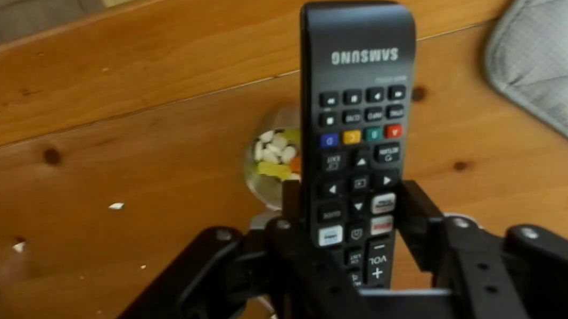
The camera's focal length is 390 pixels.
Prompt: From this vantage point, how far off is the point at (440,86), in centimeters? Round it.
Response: 32 cm

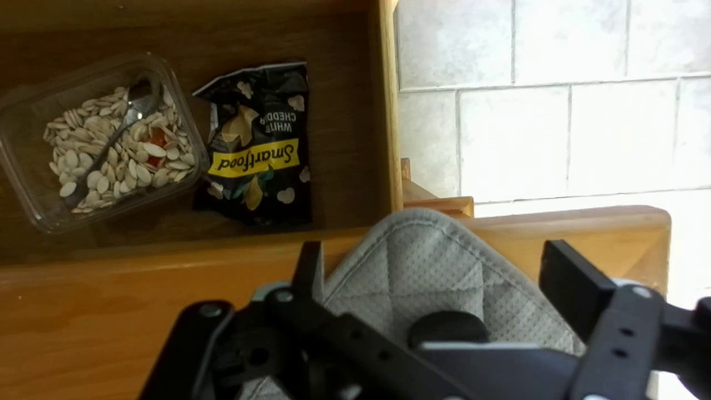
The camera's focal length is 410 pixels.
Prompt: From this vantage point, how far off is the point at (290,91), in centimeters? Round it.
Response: 44 cm

